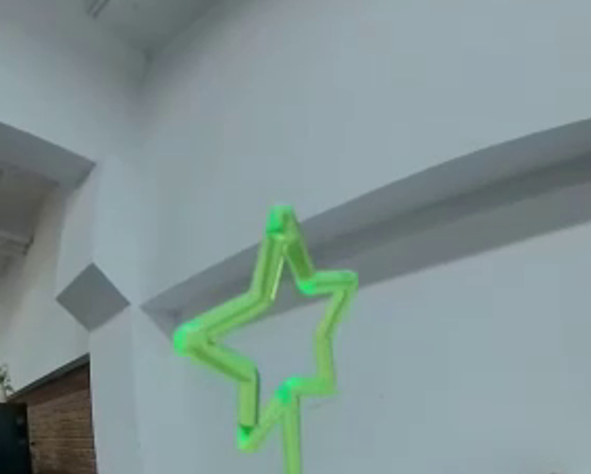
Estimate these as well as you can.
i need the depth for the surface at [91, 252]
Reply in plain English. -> Maybe 1076 millimeters.
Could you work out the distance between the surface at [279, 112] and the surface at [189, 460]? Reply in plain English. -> 1228 millimeters or so.
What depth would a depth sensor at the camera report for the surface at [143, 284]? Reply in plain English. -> It's roughly 1124 millimeters from the lens.
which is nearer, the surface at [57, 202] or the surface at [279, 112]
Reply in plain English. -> the surface at [279, 112]
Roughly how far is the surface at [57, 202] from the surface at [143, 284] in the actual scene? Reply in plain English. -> Somewhere around 2125 millimeters.
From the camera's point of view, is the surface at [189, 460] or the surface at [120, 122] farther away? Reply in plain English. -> The surface at [120, 122], it's more distant.
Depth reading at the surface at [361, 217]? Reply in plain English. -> 831 millimeters.
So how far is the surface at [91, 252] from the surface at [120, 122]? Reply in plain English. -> Looks like 823 millimeters.
